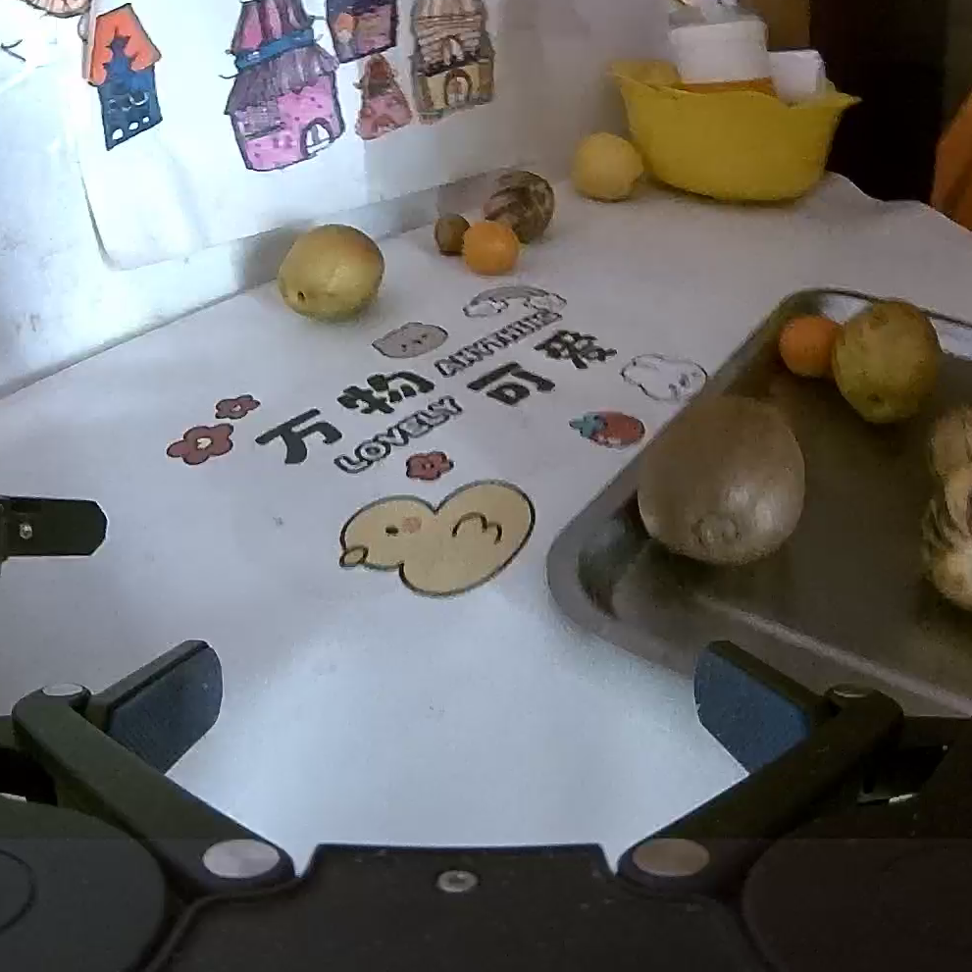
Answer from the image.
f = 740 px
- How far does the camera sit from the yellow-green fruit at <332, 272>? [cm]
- Around 37.8 centimeters.
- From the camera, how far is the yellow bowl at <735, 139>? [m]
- I'd estimate 0.488 meters.
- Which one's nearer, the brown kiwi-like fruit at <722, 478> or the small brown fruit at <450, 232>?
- The brown kiwi-like fruit is closer to the camera.
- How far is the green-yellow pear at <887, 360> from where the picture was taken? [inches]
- The camera is 10.7 inches from the green-yellow pear at <887, 360>.
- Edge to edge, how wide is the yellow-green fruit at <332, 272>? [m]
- Around 0.055 meters, I'd say.
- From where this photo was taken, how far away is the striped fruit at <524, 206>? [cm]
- The camera is 46.9 centimeters from the striped fruit at <524, 206>.
